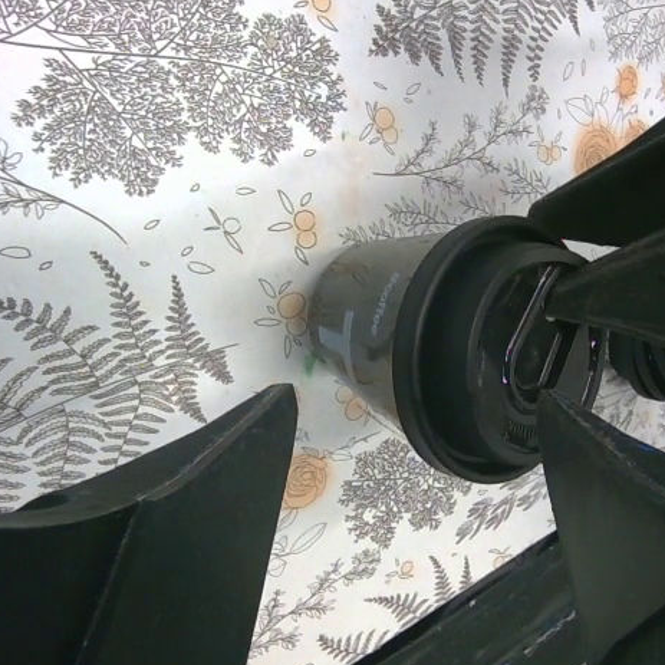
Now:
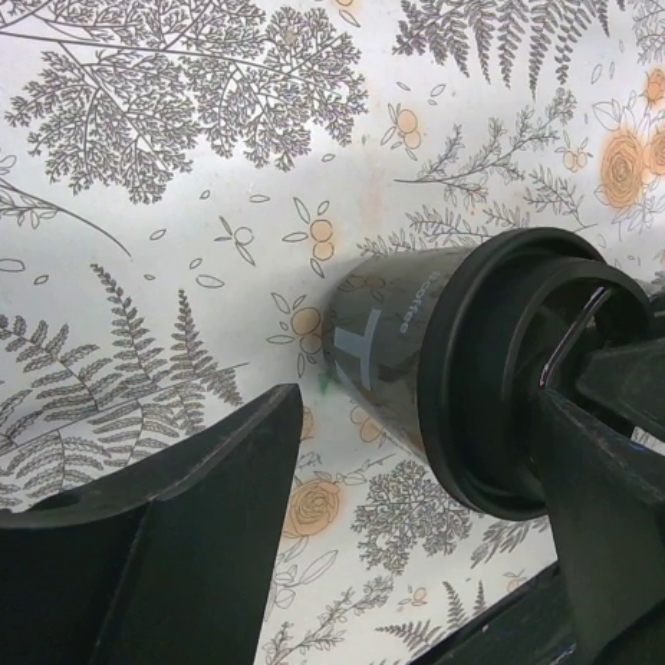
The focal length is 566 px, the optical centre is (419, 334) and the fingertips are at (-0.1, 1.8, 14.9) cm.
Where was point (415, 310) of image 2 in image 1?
[387, 296]
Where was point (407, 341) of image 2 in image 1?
[385, 322]
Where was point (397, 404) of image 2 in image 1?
[380, 381]
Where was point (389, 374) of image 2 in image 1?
[373, 353]
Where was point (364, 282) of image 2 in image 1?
[346, 268]
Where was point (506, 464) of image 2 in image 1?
[478, 434]
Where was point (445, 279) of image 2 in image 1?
[414, 266]
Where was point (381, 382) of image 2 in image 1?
[365, 362]
